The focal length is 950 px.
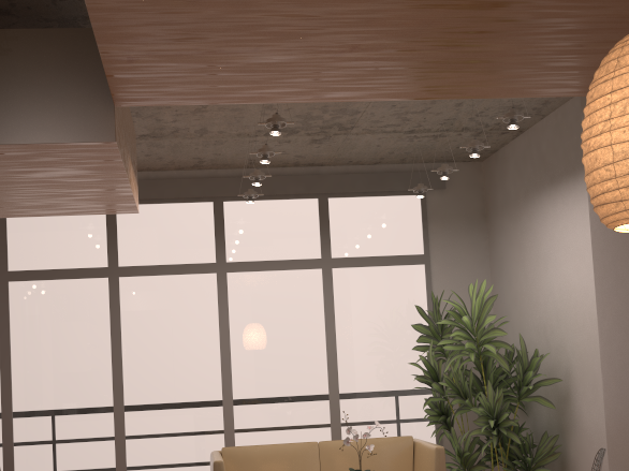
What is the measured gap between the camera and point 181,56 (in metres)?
4.00

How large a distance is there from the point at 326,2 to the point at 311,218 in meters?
5.76

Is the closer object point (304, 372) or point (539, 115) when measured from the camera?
point (539, 115)

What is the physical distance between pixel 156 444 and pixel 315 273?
2.22m

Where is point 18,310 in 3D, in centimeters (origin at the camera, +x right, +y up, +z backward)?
(-276, -70, -874)

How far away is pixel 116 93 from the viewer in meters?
4.47

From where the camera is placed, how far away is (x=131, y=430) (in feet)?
28.6

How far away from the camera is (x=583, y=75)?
4.63 metres

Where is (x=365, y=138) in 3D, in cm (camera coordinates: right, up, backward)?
(44, 83, -829)

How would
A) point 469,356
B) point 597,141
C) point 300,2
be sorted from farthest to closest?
point 469,356 → point 300,2 → point 597,141

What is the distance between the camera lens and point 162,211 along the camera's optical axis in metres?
9.05

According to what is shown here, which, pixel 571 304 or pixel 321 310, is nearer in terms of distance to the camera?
pixel 571 304

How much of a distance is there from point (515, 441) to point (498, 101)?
8.71 ft

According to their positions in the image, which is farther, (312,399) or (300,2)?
(312,399)

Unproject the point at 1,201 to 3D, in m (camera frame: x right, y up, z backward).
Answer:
(-1.99, 0.22, -6.01)

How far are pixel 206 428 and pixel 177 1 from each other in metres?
6.04

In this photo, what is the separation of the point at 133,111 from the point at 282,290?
108 inches

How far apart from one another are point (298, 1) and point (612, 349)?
2774mm

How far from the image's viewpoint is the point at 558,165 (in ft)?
25.1

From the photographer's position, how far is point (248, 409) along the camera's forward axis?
890 centimetres

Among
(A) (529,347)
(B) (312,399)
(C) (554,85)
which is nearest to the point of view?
(C) (554,85)

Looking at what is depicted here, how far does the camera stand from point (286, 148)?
8.48 m

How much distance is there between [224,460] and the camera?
7.61 m
